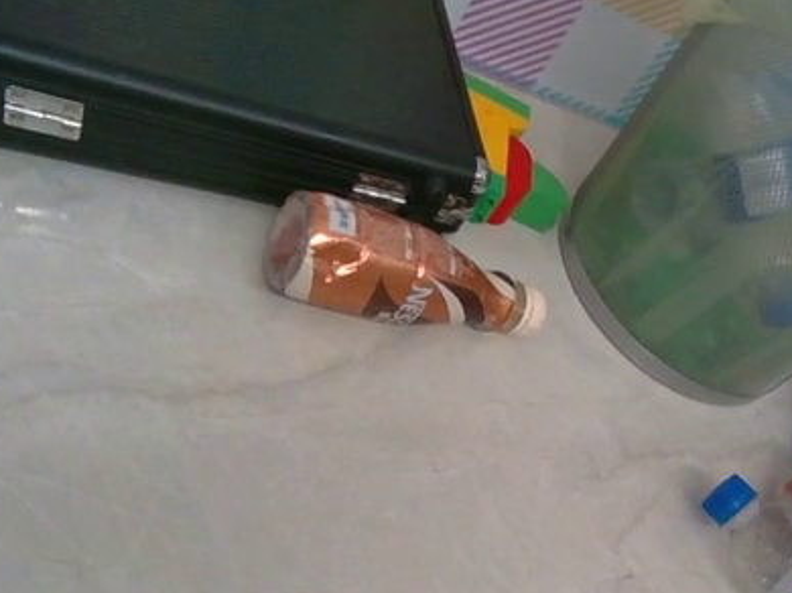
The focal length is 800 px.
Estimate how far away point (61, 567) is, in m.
0.306
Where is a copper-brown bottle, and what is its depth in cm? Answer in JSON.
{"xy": [392, 269], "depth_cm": 40.6}
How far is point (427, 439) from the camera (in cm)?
42.8
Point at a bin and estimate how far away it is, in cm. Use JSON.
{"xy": [764, 204], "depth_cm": 44.2}
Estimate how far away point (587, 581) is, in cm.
43.2
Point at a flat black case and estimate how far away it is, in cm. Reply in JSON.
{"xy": [177, 49], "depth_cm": 39.4}
